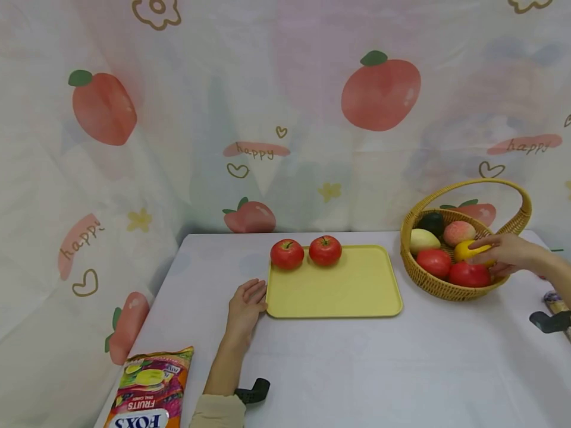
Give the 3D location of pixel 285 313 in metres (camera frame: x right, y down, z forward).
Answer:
(0.000, 0.245, 0.639)

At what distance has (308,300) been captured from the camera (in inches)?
25.63

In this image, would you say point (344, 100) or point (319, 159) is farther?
point (319, 159)

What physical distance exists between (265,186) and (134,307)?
0.421 m

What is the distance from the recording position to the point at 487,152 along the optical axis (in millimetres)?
616

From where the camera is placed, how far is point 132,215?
0.675 metres

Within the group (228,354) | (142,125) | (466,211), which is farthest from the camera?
(466,211)

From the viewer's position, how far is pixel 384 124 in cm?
59.1

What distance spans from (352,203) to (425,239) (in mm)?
206

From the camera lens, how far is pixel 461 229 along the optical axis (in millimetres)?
699

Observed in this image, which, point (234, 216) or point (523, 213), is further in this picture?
point (234, 216)

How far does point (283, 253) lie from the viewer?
2.295ft

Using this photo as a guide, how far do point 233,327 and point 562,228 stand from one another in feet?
2.893

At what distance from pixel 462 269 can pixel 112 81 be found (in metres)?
0.845

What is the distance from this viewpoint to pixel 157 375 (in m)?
0.541

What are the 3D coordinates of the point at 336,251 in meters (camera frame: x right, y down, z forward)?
(0.125, 0.102, 0.698)

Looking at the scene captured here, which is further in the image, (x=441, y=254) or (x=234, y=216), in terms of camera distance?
(x=234, y=216)

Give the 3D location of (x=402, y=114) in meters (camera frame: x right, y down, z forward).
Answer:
(0.240, -0.228, 0.576)

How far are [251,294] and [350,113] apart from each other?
1.594 ft

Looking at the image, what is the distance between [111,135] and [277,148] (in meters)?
0.342

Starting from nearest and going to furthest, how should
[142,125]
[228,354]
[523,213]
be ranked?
1. [228,354]
2. [523,213]
3. [142,125]

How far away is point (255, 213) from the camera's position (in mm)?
822

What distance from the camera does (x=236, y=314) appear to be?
56.9 centimetres
